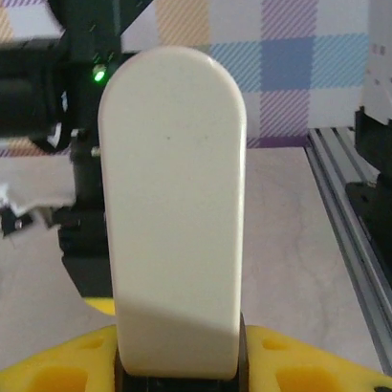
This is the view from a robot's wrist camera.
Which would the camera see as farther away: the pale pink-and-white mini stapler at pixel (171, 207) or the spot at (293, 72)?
spot at (293, 72)
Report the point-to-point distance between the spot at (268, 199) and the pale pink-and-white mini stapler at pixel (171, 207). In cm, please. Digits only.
47.0
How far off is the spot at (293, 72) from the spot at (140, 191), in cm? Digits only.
66.9
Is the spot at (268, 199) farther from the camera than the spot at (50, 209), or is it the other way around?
spot at (268, 199)
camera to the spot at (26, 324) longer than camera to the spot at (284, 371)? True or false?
True.
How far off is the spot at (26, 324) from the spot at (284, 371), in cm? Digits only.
35.8
